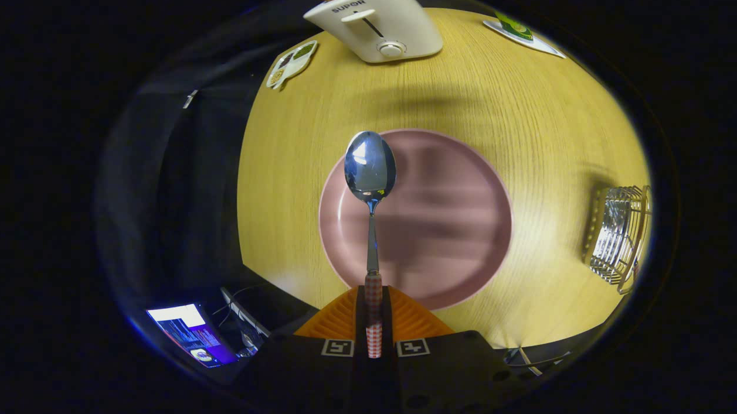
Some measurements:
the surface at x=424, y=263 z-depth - 19.3 centimeters
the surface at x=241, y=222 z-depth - 41.4 centimeters
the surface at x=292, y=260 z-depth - 31.0 centimeters
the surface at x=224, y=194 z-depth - 71.5 centimeters
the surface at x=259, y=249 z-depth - 37.0 centimeters
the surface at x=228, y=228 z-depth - 78.3 centimeters
